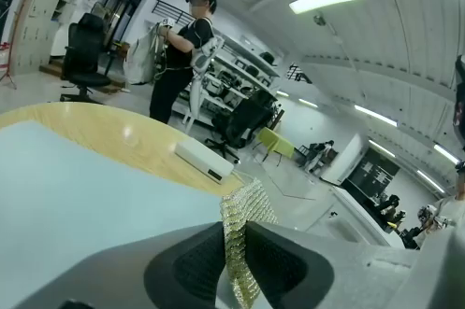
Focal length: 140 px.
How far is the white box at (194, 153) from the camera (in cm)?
32.2
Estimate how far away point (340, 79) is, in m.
3.101
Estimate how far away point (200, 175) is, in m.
0.302
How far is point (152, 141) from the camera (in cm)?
30.2
